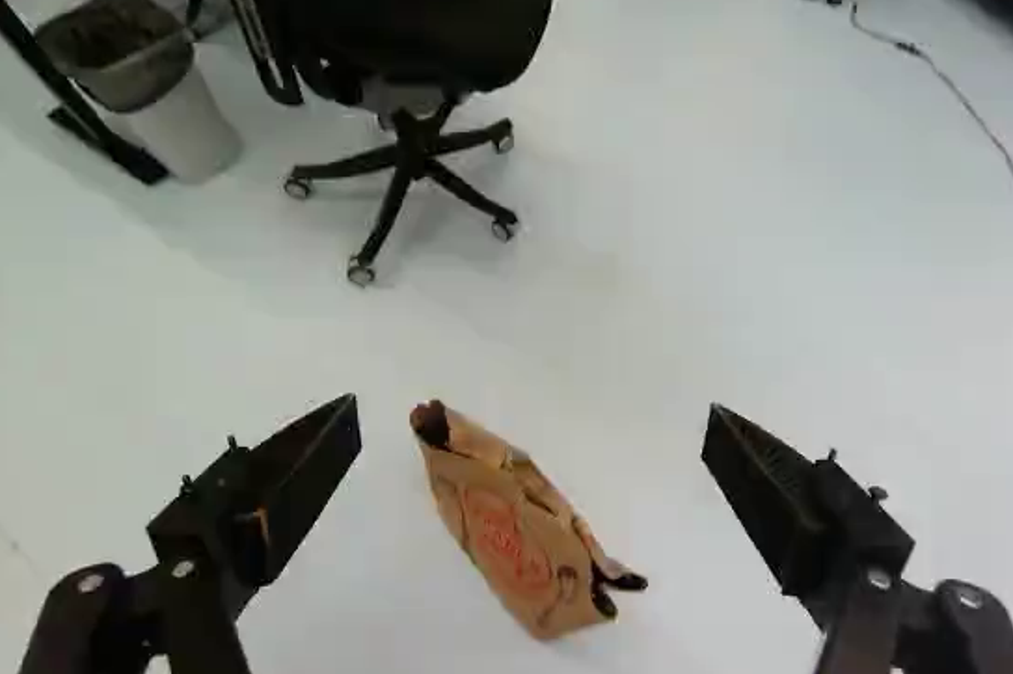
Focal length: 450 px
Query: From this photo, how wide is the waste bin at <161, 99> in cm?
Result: 24.1cm
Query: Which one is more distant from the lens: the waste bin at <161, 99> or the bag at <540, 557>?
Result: the waste bin
